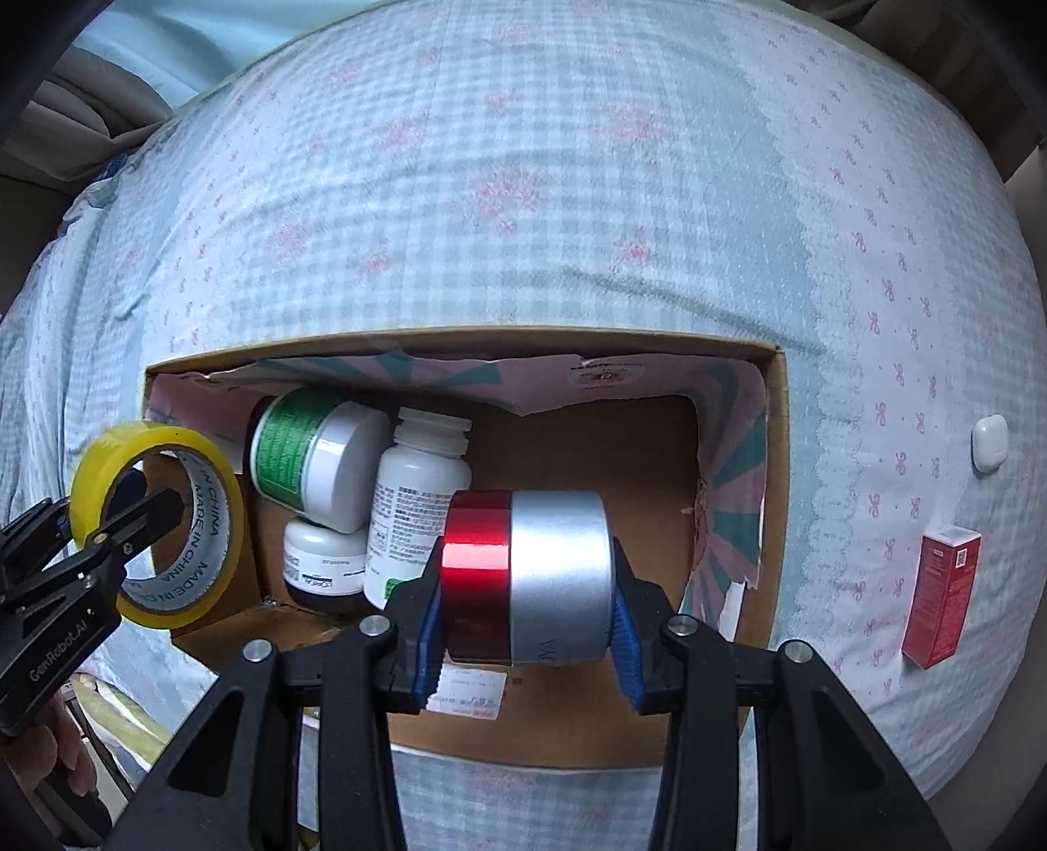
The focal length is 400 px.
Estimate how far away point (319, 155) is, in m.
0.233
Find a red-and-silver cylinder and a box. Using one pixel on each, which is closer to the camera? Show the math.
Red-and-silver cylinder: at (525, 562), depth ~ 8.2 cm
Box: at (630, 450), depth ~ 20.4 cm
Comparison: 8.2 < 20.4
Answer: red-and-silver cylinder
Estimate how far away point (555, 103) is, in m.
0.204
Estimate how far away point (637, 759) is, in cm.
11.9
